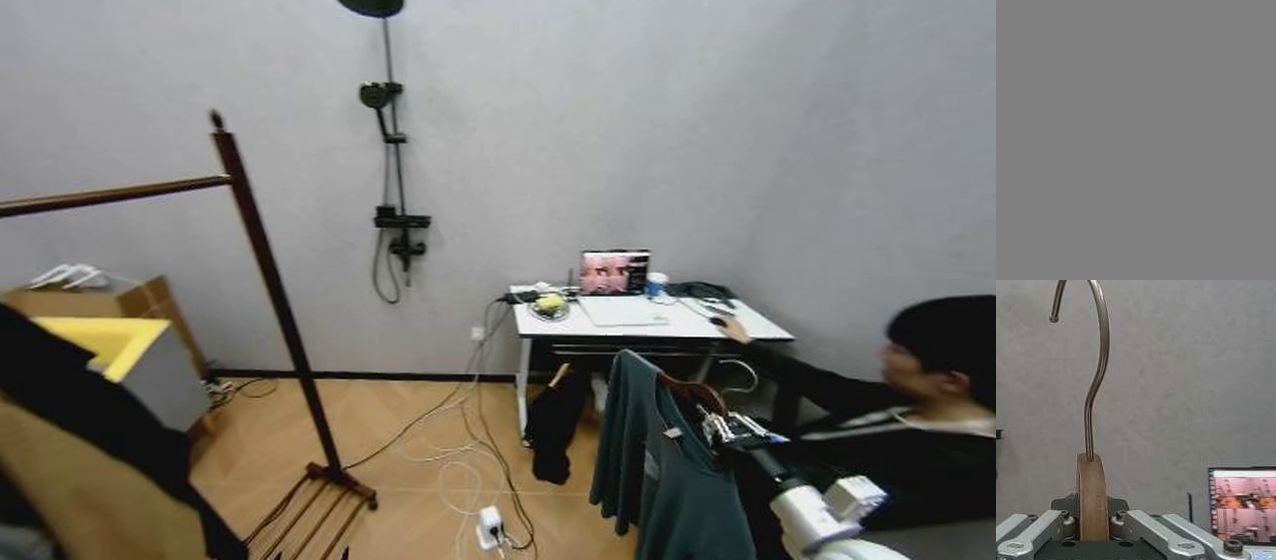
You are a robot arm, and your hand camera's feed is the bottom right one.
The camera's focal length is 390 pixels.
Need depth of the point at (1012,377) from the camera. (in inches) Roughly 59.9 in
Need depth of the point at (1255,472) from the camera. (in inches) Roughly 50.3 in
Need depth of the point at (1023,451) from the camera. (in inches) Roughly 59.6 in
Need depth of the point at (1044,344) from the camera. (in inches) Roughly 59.5 in
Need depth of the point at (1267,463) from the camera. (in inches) Roughly 56.9 in
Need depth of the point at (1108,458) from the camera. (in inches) Roughly 58.5 in
